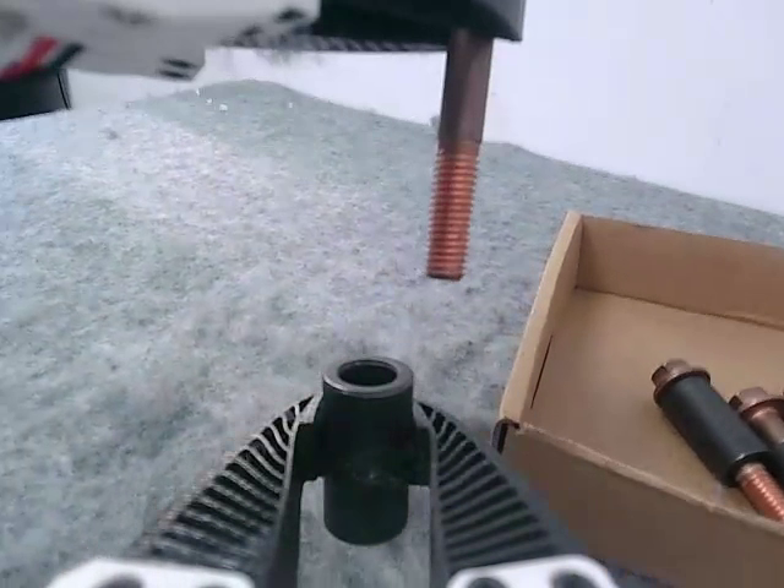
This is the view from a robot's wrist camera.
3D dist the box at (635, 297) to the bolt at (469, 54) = 207mm.
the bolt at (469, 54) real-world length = 50mm.
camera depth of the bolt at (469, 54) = 110mm.
